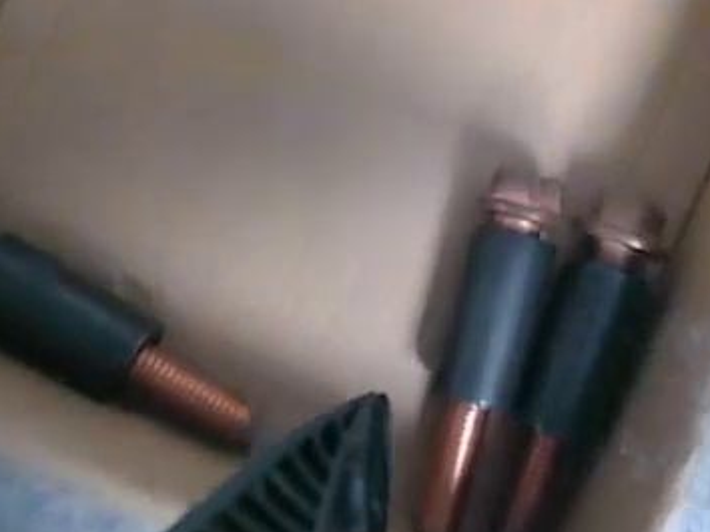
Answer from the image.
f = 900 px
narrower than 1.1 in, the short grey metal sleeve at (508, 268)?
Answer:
yes
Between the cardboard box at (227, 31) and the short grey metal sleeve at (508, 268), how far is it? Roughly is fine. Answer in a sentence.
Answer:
Going straight from the short grey metal sleeve at (508, 268) to the cardboard box at (227, 31) covers 3 in.
